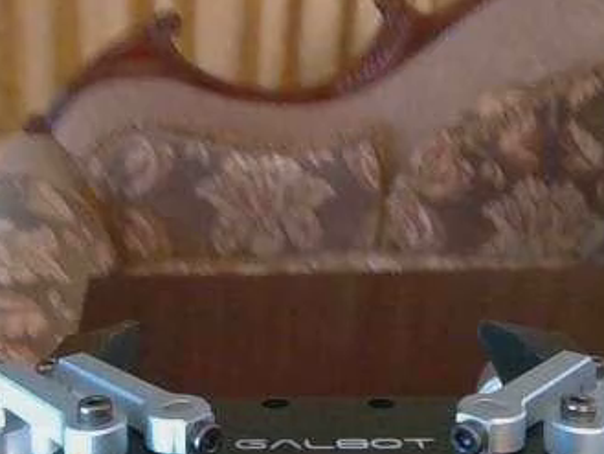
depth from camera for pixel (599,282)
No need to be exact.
72 centimetres
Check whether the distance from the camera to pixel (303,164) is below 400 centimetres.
yep
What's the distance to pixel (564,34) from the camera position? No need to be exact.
181 centimetres
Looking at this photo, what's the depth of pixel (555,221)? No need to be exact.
168 centimetres
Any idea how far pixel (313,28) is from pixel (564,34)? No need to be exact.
77 centimetres
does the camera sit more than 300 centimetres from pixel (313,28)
nope
